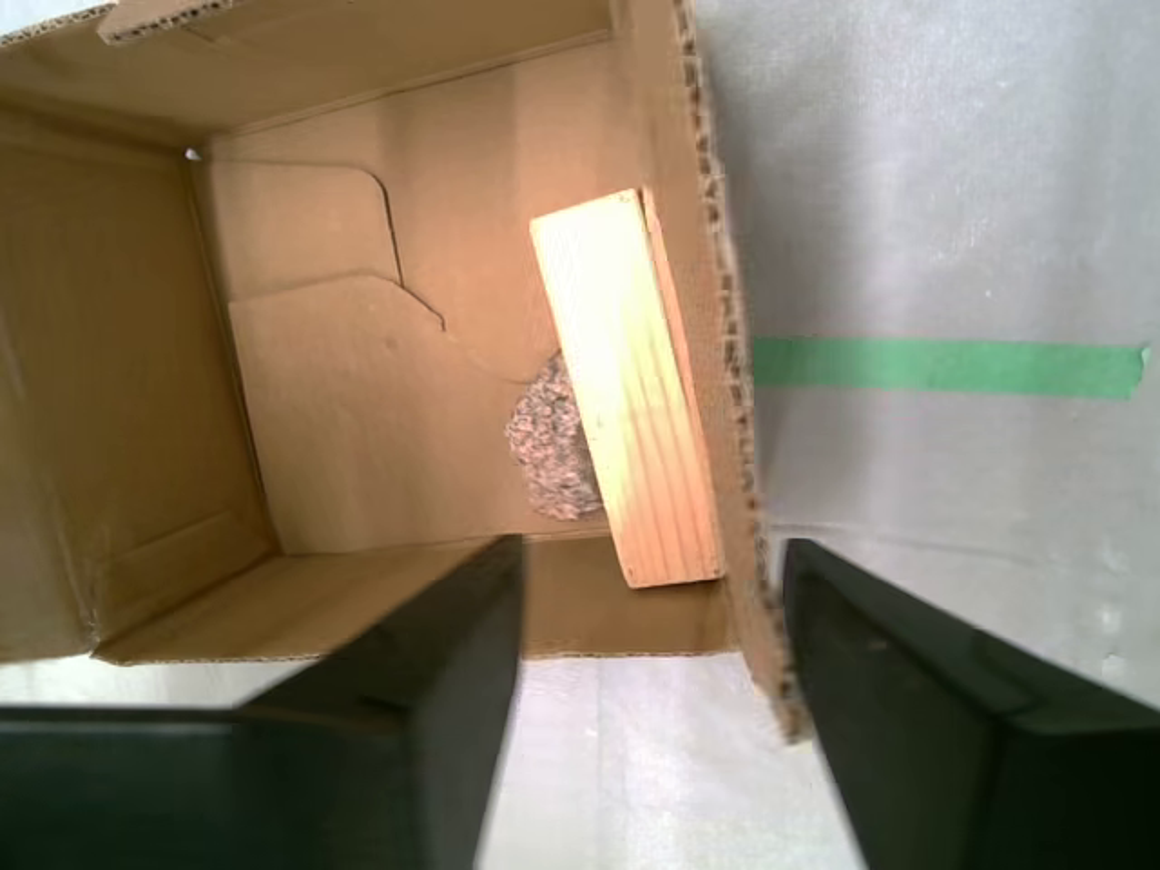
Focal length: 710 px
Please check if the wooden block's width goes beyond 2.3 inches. no
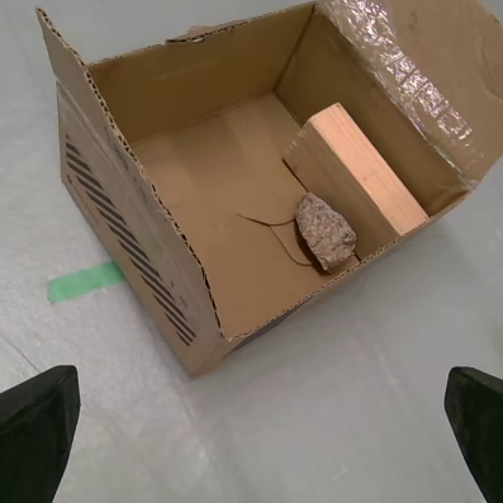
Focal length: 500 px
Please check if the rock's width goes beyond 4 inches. no
